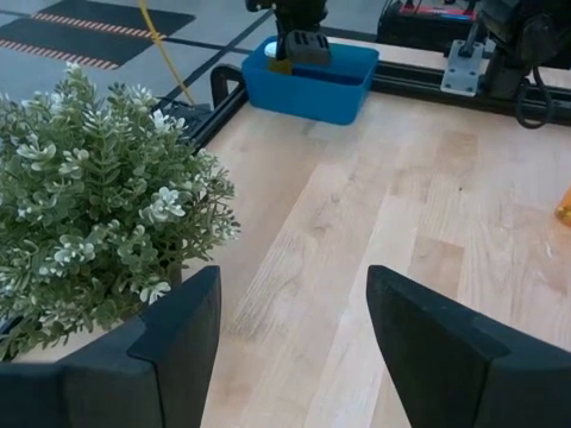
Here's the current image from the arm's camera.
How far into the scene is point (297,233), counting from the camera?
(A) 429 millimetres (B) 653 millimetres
A

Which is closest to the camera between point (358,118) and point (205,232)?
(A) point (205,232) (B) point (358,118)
A

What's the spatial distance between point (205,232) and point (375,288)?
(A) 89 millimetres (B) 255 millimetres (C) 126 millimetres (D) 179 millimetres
D

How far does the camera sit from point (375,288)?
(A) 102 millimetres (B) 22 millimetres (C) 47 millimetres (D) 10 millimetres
A

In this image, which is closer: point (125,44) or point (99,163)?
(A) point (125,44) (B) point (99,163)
B

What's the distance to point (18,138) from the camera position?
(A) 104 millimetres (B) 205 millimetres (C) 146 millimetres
B

